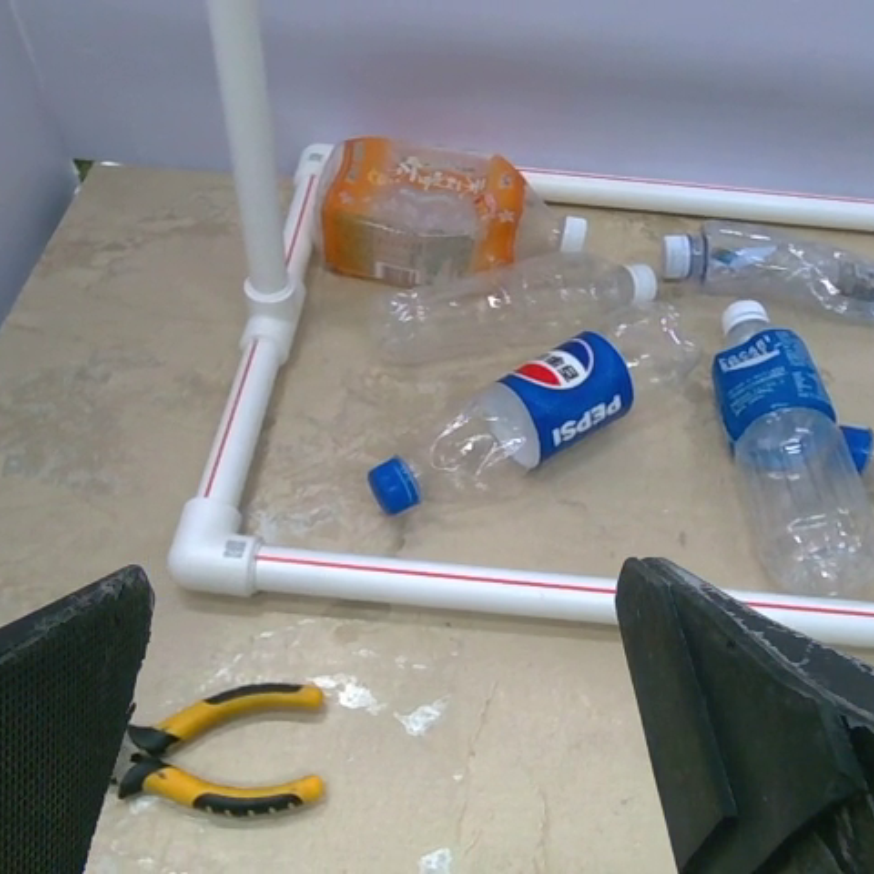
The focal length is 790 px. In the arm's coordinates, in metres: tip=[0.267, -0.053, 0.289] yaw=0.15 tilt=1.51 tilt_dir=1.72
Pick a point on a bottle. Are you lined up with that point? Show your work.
Bottle: pixel (816, 536)
Spot straight below the gripper: (400, 865)
Offset right in the picture ≈ 0.228 m
Offset up in the picture ≈ 0.158 m
Picture right, in the arm's axes = (cos(yaw), sin(yaw)) = (cos(0.15), sin(0.15)) = (0.989, 0.149)
Picture up, in the arm's axes = (-sin(yaw), cos(yaw)) = (-0.149, 0.989)
Move = offset right · picture right + offset up · picture up = 0.228 · (0.989, 0.149) + 0.158 · (-0.149, 0.989) = (0.202, 0.190) m
Target = tip + move = (0.267, -0.053) + (0.202, 0.190) = (0.469, 0.137) m
Distance to move = √(0.202² + 0.190²) = 0.277 m
Lined up (within 0.02 m)? 0.277 ≥ 0.02, so no
